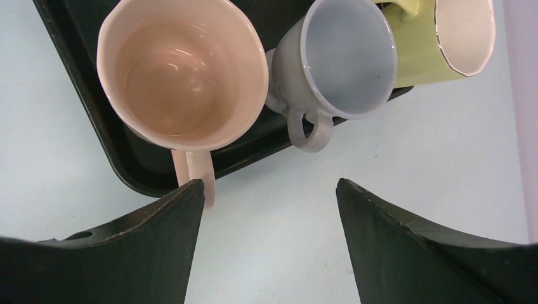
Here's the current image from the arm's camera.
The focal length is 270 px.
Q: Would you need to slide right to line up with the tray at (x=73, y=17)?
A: no
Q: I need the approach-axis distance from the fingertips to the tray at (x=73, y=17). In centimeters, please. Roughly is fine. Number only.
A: 11
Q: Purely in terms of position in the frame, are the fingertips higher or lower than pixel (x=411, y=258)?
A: higher
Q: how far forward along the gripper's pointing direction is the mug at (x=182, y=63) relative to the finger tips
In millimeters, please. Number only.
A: 113
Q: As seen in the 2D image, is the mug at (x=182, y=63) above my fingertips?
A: yes
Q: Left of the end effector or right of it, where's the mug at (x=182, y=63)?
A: left
